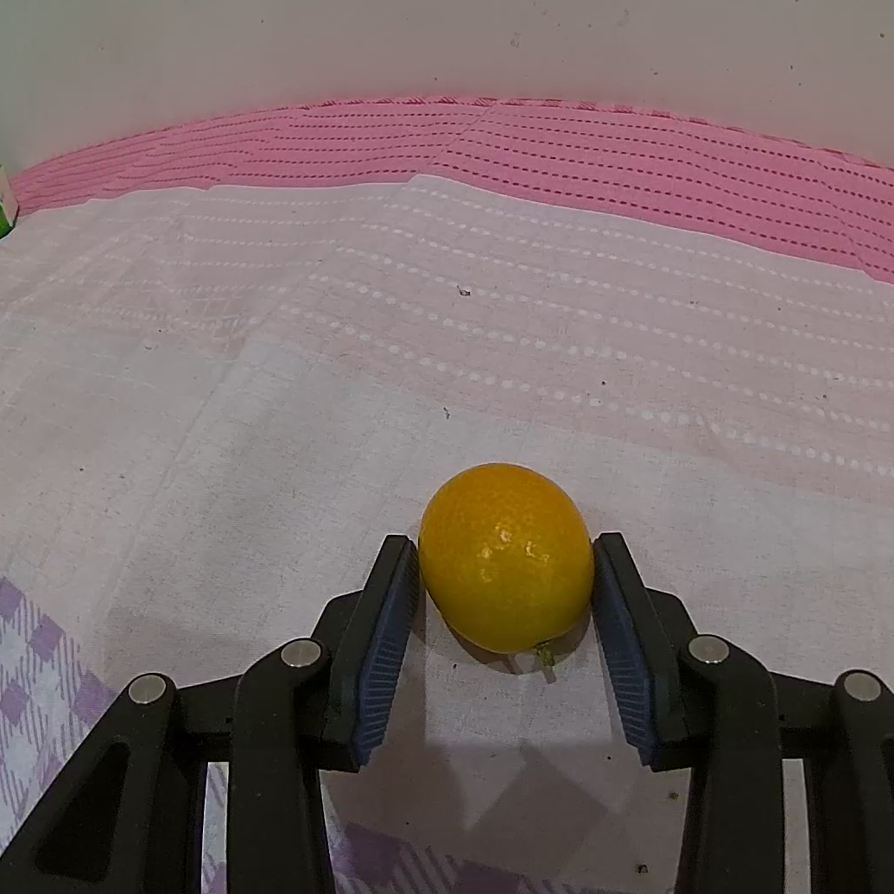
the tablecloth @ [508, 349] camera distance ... 17 cm
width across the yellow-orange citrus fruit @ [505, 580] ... 3 cm
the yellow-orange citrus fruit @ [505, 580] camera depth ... 9 cm
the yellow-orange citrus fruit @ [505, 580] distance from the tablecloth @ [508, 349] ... 9 cm
